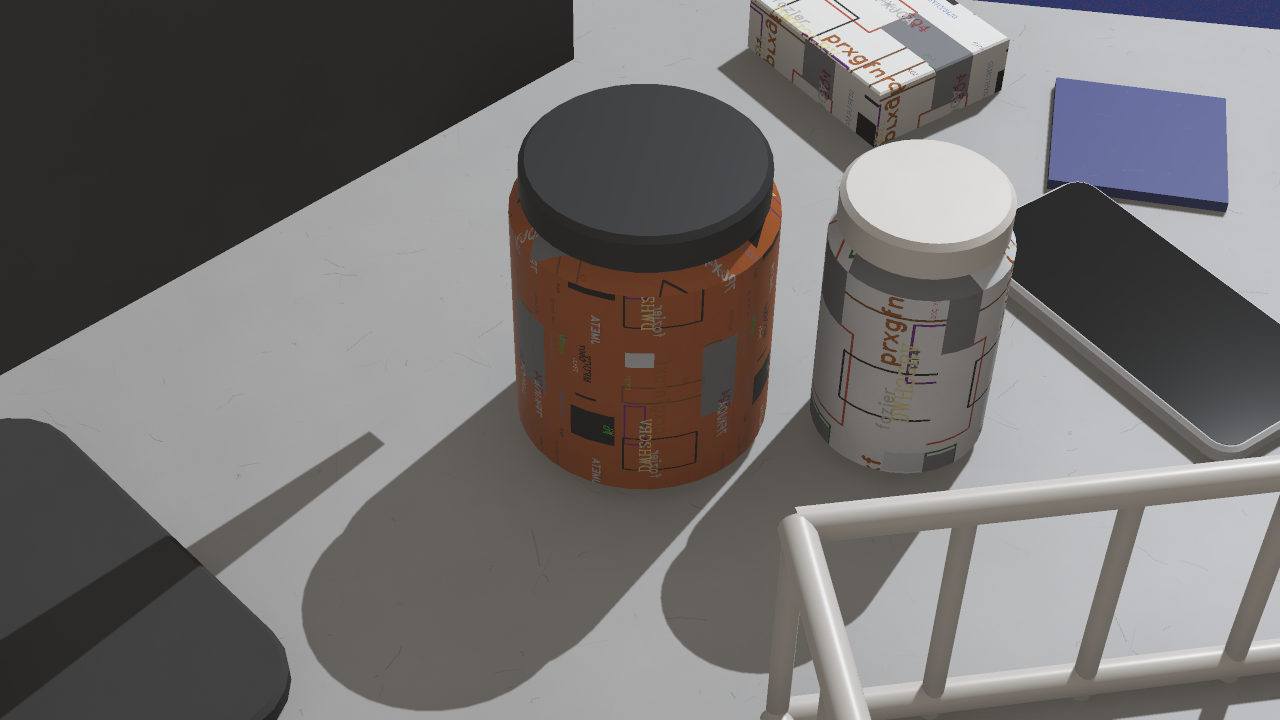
How much distance separates the camera from the phone at (1150, 319) (mm)? Reply in plain English.
Measured from the camera, the phone at (1150, 319) is 721 millimeters away.
How far do you reckon the tile at (1140, 143) is from the phone at (1150, 319) (mm)? Reply in plain English.
The Euclidean distance from the tile at (1140, 143) to the phone at (1150, 319) measures 112 millimeters.
Say the depth of the surface at (373, 96). Give it in mm. Reply in plain English.
The estimated depth of the surface at (373, 96) from the camera is 602 millimeters.
Is the tile at (1140, 143) out past 440 millimeters from the camera?
Yep.
